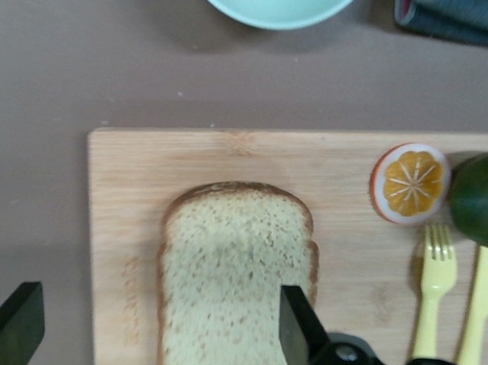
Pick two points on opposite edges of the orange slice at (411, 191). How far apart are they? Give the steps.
Physical span: about 5.8 cm
Endpoints: (411, 143), (411, 223)
Span in pixels = 223 - 143 = 80 px
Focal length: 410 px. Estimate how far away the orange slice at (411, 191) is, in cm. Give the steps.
Depth = focal length * physical span / span in pixels = 410 * 5.8 / 80 = 29.7 cm
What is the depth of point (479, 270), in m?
0.30
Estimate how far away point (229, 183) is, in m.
0.27
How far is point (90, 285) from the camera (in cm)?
29.2
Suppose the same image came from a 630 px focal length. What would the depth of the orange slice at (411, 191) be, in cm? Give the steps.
Depth = focal length * physical span / span in pixels = 630 * 5.8 / 80 = 45.7 cm
